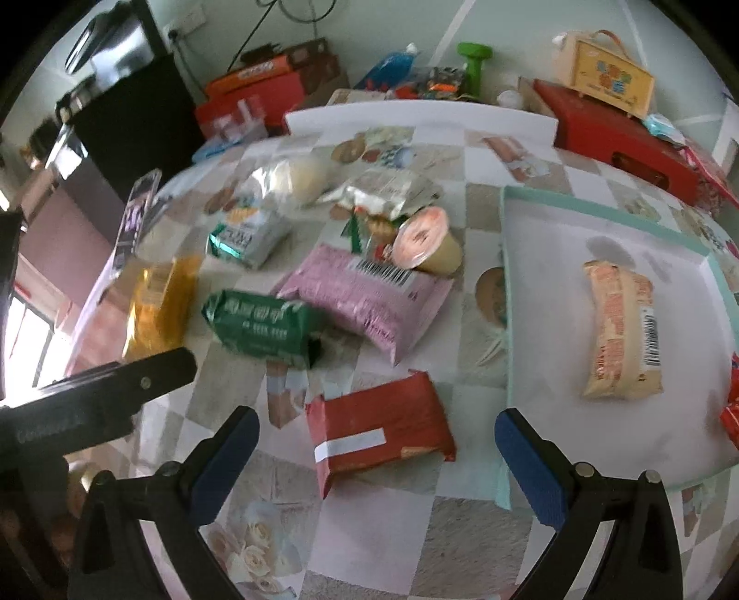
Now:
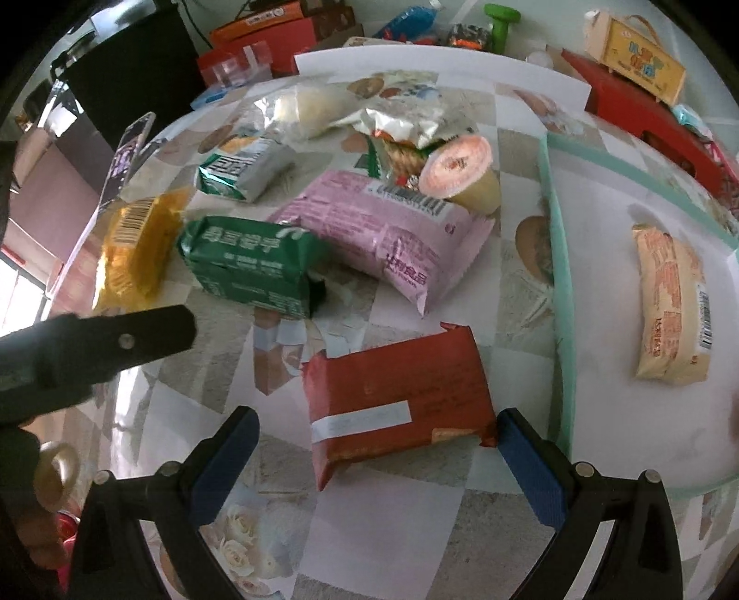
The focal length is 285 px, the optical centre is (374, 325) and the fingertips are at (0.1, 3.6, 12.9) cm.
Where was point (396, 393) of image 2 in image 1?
[373, 423]
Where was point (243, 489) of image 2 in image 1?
[261, 502]
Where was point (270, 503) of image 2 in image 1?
[283, 513]
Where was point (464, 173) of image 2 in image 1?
[426, 244]
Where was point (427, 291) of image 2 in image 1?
[395, 347]
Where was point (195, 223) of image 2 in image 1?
[216, 295]
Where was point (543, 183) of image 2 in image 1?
[502, 236]
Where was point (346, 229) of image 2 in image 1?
[333, 300]
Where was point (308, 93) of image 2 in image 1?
[298, 167]
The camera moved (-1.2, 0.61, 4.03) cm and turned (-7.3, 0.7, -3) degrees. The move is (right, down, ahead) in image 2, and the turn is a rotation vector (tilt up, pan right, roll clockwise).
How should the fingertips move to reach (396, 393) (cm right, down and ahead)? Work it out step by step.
Match in image 1: (373, 423)
Lens distortion: small
Corrected for the turn = (373, 423) rotated by (7.3, -0.7, 3) degrees = (366, 384)
Parallax in x = 366 − 396 = -30 px
Pixels from centre = 366 − 374 = -8 px
Depth = (focal length × move right − pixels from centre × move ahead) / parallax = (285 × (-1.2) − (-8) × 4.03) / (-30) = (-342 − (-32.24)) / (-30) = -309.76 / (-30) = 10.3 cm
Right of the camera = (x − centre x) × depth / focal length = (396 − 374) × 10.3 / 285 = 0.8 cm
Down from the camera = (y − centre y) × depth / focal length = (393 − 325) × 10.3 / 285 = 2.5 cm
From the fingertips = (right, down, depth) − fingertips = (0.8, 2.5, 10.3) − (0.1, 3.6, 12.9) = (0.7, -1.1, -2.6) cm
Would closing now pinch that exact spot? maybe
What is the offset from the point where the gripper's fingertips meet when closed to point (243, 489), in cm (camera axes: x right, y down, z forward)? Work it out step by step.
Match in image 1: (261, 502)
Lens distortion: too large to triangulate
Depth by eye ≈ 11.4 cm
Right of the camera ≈ -6.6 cm
Down from the camera ≈ 8.2 cm
From the fingertips = (right, down, depth) − fingertips = (-6.6, 8.2, 11.4) − (0.1, 3.6, 12.9) = (-6.7, 4.6, -1.5) cm
Would closing now pinch that exact spot? no
